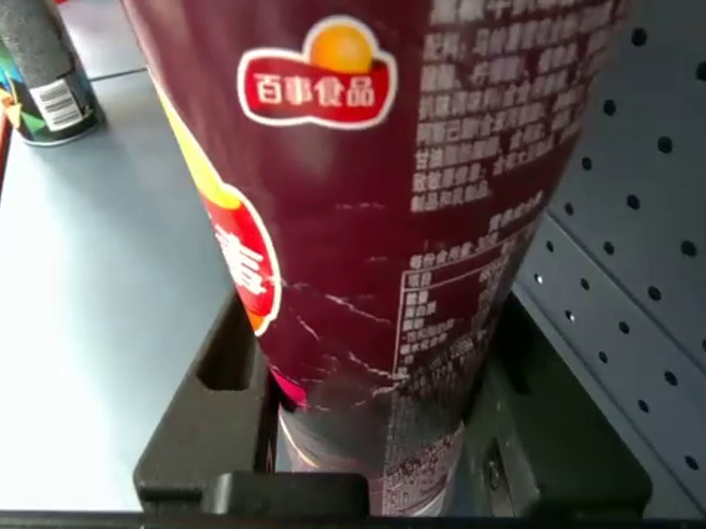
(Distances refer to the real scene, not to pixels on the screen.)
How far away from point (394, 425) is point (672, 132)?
0.140 m

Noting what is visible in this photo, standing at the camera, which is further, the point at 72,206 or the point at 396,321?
the point at 72,206

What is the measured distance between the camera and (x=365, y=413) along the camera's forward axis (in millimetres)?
81

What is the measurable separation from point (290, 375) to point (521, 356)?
44mm

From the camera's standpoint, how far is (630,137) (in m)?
0.176

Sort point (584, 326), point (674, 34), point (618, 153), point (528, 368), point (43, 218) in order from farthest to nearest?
point (43, 218), point (584, 326), point (618, 153), point (674, 34), point (528, 368)

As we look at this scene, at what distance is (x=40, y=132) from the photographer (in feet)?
1.157

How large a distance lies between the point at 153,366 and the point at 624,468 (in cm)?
21.0

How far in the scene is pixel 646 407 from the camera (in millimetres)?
206

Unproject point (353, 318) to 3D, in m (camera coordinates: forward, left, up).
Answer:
(0.065, 0.000, -0.007)

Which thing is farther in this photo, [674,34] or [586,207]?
[586,207]

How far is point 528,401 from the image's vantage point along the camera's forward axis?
0.084 m

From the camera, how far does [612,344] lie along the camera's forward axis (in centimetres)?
20.9

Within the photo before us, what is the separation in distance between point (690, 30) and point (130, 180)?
305 millimetres

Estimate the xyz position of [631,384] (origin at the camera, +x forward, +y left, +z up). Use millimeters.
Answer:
(205, -113, -49)

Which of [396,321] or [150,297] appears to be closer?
[396,321]

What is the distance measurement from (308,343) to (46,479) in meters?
0.192

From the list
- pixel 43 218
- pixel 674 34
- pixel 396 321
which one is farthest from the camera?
pixel 43 218

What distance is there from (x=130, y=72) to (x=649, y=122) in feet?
1.370

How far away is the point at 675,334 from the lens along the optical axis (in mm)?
179

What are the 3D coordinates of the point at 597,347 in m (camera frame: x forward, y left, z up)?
(0.219, -0.106, -0.036)

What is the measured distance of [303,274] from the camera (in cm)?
6.0

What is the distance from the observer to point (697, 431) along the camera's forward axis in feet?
0.598
